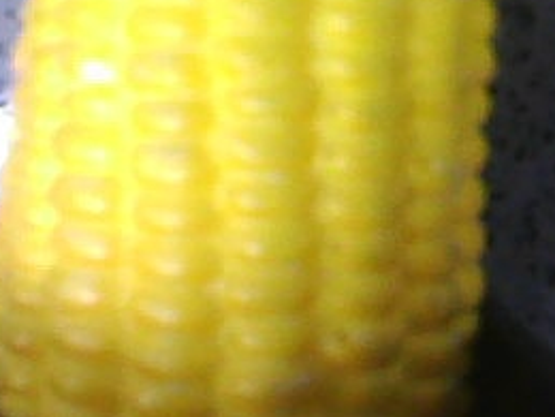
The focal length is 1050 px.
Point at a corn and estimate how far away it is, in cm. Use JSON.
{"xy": [233, 291], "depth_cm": 8.5}
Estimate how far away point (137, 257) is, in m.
0.087
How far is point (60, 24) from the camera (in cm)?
9.2
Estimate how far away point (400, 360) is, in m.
0.087
